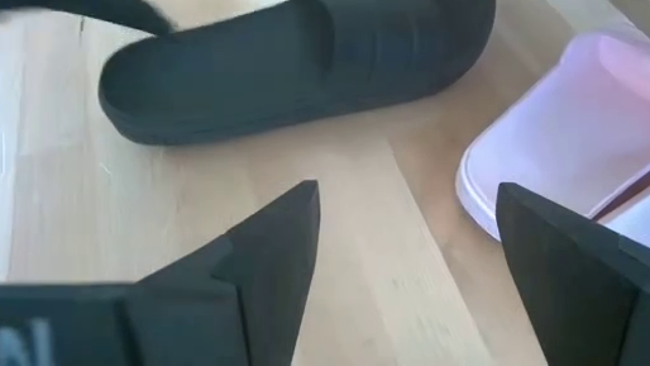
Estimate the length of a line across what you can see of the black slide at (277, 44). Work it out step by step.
Real size ≈ 27.7 cm
Edges: (100, 81), (495, 0)
Apparent size = √((495 − 100)² + (81 − 0)²) = 403 px
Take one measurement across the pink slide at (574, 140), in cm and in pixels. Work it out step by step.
Real size ≈ 8.3 cm
Edges: (528, 94), (622, 189)
Apparent size = √((622 − 528)² + (189 − 94)²) = 134 px
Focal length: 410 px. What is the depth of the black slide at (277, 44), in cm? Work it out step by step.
Depth = focal length × real size ÷ apparent size = 410 × 27.7 ÷ 403 = 28.2 cm
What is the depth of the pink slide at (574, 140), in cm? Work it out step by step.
Depth = focal length × real size ÷ apparent size = 410 × 8.3 ÷ 134 = 25.4 cm
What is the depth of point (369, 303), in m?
0.233
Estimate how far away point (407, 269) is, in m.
0.243
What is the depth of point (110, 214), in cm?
26.3
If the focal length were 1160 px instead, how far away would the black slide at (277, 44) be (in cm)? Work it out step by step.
Depth = focal length × real size ÷ apparent size = 1160 × 27.7 ÷ 403 = 79.7 cm
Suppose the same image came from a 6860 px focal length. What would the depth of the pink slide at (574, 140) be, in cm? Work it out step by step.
Depth = focal length × real size ÷ apparent size = 6860 × 8.3 ÷ 134 = 424.9 cm
